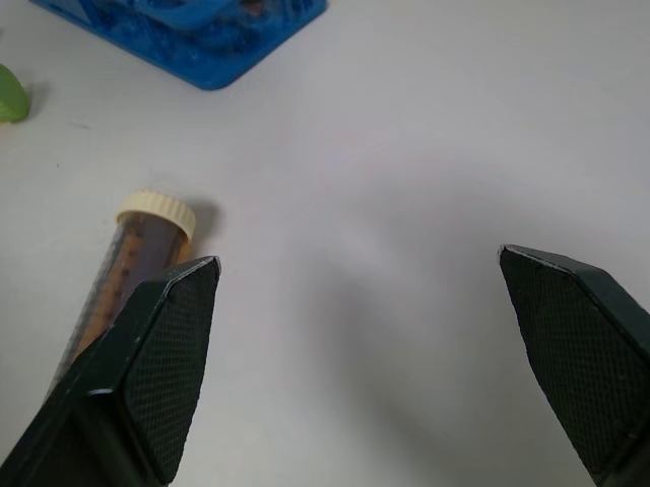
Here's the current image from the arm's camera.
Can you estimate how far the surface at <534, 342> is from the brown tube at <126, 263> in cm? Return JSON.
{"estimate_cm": 15.1}
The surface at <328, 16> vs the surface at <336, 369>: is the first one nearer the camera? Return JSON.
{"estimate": false}
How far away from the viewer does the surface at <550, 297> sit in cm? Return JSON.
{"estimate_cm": 7.9}
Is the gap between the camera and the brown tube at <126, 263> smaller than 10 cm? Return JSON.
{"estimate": false}
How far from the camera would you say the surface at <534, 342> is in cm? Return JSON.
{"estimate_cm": 8.5}
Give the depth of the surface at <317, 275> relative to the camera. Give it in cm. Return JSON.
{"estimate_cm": 18.0}
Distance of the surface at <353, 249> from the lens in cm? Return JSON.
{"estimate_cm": 18.6}
